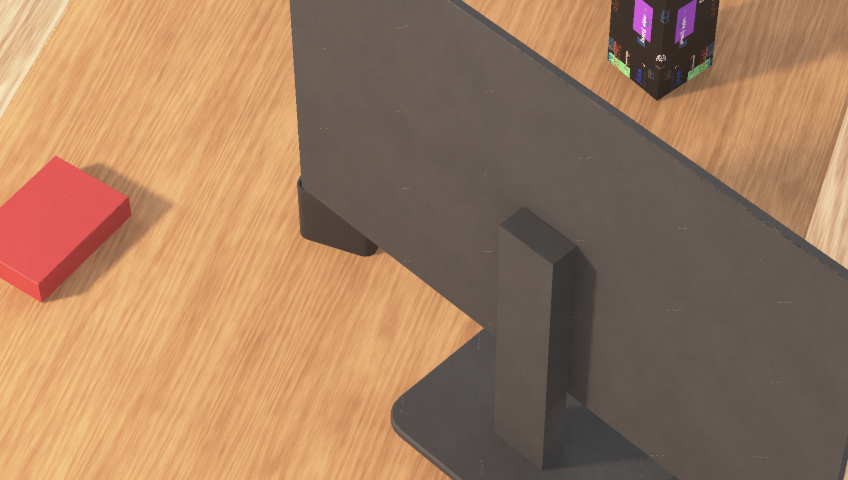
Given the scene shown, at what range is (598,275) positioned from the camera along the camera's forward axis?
190.3 cm

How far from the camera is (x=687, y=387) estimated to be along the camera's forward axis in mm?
1902

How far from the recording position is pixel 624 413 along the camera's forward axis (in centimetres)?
199.6

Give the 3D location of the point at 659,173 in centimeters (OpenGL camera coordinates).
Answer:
(16.3, 4.6, -176.3)

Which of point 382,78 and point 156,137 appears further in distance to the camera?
point 156,137

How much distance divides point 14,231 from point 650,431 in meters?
0.62

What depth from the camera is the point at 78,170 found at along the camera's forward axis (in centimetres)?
228.6

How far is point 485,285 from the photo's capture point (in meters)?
2.04

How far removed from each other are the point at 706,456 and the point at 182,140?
0.65 metres

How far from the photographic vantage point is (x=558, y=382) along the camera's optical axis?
202.0 cm

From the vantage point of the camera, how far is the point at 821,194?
3.29 m

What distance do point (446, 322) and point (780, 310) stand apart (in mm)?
511

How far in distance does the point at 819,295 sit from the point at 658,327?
0.662ft

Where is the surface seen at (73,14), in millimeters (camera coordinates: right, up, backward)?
(-337, 217, -2447)

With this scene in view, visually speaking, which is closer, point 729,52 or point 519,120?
point 519,120

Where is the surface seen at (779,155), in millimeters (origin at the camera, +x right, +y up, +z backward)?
(325, 77, -2328)

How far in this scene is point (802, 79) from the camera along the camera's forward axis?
94.01 inches

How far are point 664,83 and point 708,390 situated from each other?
542mm

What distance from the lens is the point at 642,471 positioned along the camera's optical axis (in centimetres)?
209.6

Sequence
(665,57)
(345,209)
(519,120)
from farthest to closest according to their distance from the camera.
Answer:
(665,57), (345,209), (519,120)

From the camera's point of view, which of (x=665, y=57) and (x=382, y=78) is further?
(x=665, y=57)

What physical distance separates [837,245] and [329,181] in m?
1.25

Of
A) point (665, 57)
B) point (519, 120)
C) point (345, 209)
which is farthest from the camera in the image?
point (665, 57)
